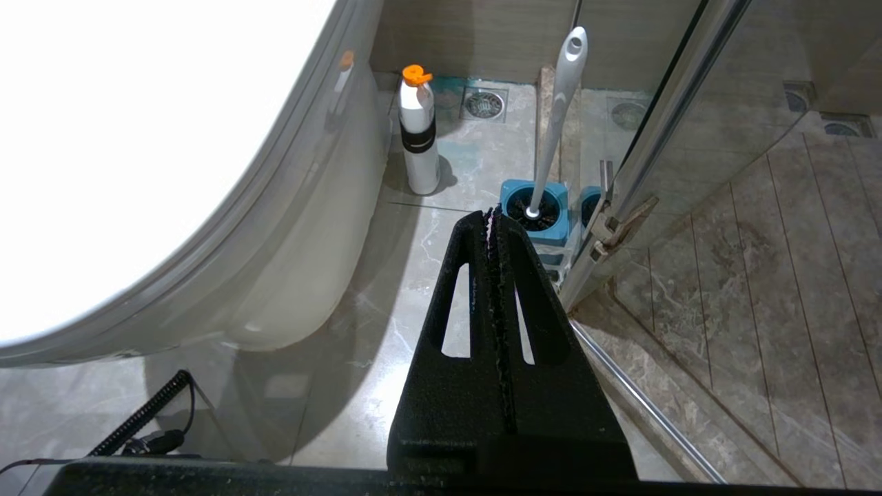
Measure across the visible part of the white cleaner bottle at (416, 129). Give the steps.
Real size ≈ 5.4 cm
Edge pixels: (401, 131), (435, 128)
Apparent size = √((435 - 401)² + (131 - 128)²) = 34 px
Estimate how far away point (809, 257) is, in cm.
73.3
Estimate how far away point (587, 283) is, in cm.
57.4
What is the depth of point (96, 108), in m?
0.41
